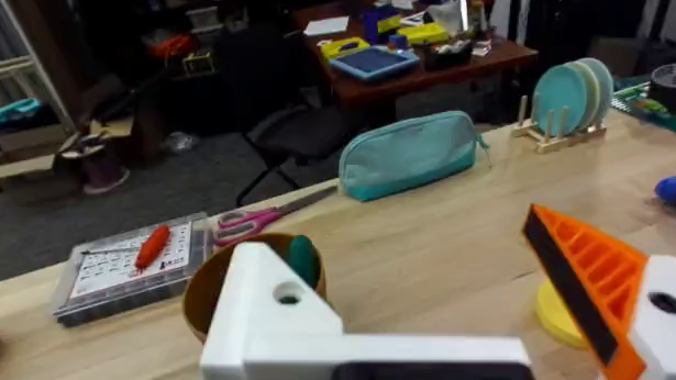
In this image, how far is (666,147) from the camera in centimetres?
62.8

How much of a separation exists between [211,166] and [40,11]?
59.10 inches

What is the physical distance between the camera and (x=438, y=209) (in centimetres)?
59.0

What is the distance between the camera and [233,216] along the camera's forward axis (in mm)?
638

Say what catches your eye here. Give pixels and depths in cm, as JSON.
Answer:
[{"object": "empty holder", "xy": [204, 288], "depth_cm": 41.8}]

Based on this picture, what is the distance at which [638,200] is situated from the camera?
0.540 m

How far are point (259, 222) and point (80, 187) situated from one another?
2711mm

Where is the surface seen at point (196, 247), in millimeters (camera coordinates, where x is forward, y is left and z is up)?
(563, 199, -81)

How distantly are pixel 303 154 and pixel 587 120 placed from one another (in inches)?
47.58

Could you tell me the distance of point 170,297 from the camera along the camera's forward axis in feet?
1.728

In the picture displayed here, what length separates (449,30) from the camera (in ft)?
5.272

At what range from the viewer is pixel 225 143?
10.060ft

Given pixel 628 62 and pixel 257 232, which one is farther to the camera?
pixel 628 62

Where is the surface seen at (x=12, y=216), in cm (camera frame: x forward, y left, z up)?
(263.9, 214.1, -17.8)

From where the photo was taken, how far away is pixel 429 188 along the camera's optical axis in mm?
637

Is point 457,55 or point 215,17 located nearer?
point 457,55

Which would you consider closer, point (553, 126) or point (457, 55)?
point (553, 126)

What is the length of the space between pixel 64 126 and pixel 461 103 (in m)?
2.781
